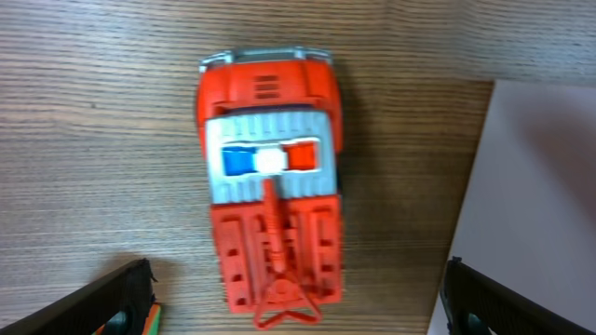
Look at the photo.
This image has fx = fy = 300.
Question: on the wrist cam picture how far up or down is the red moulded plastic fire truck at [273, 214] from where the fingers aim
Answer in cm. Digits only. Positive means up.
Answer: 1.4

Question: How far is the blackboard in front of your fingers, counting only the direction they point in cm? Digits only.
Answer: no blackboard in view

